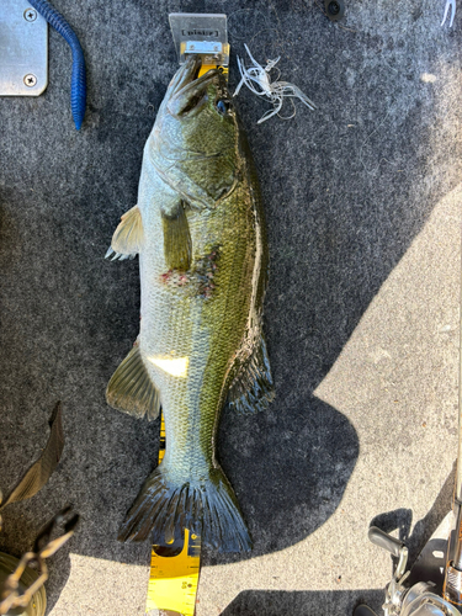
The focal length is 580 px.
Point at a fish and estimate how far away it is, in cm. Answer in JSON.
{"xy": [195, 308], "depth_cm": 52.7}
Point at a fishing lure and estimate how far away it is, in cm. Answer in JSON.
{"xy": [269, 88], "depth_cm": 61.4}
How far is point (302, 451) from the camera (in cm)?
63.9
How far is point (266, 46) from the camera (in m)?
0.62
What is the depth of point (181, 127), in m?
0.53
